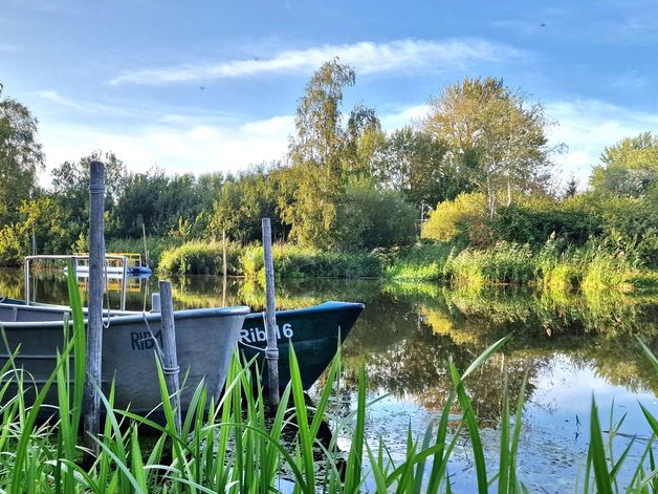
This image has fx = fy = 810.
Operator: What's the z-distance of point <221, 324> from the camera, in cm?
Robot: Approx. 605.4 centimeters.
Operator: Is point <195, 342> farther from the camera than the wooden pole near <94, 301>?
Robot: Yes.
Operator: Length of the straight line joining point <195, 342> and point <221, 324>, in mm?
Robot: Approx. 237 millimeters.
